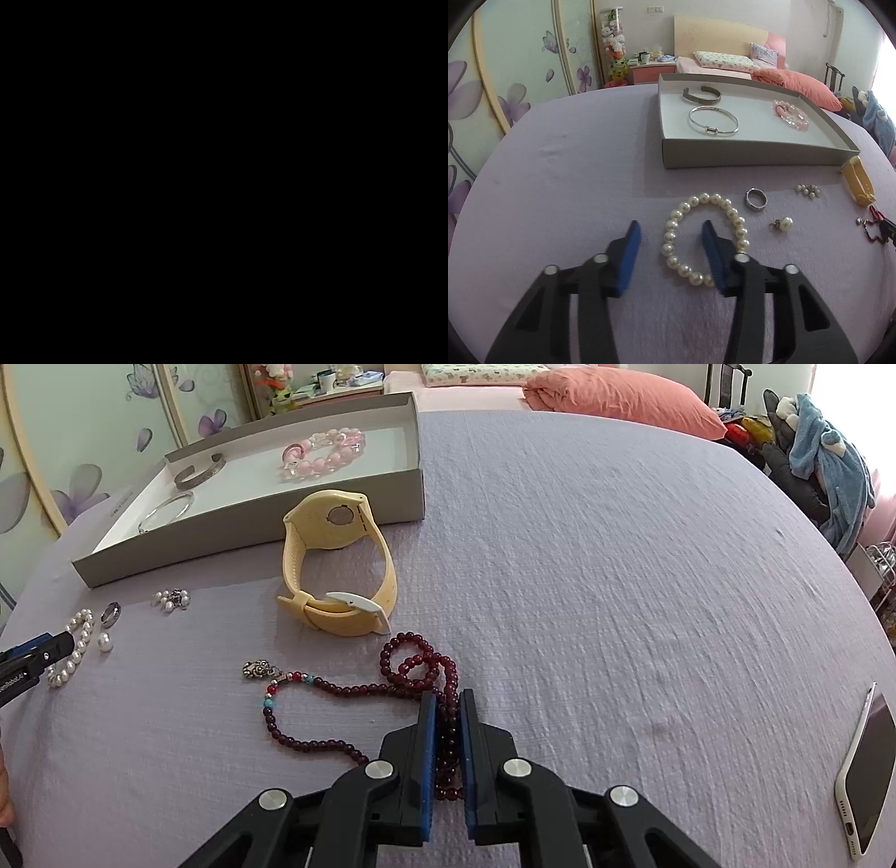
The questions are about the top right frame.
Camera distance of the silver cuff at (x=702, y=95) (meters)? A rough figure will do. -> About 0.28 meters.
I need the actual distance from the pearl earring at (x=784, y=223) to the grey tray at (x=757, y=157), not the on-screen one. [meters] A rough figure will do. -> About 0.07 meters.
Is the grey tray at (x=757, y=157) farther from the camera than the pearl earring at (x=784, y=223)? -> Yes.
At what distance from the camera does point (x=771, y=53) appear (meters)? A rough figure will do. -> About 1.45 meters.
How far from the camera would you say point (x=538, y=194) is (meters)? A rough figure will do. -> About 0.15 meters.
Could you work out the distance between point (x=538, y=194) and the silver cuff at (x=702, y=95) (meters)? A rough figure will do. -> About 0.29 meters.
Need depth of point (x=728, y=214) from the camera. [meters] A rough figure will do. -> About 0.13 meters.
In this picture, how far from the camera is point (x=711, y=58) (meters)? A rough figure will do. -> About 1.39 meters.
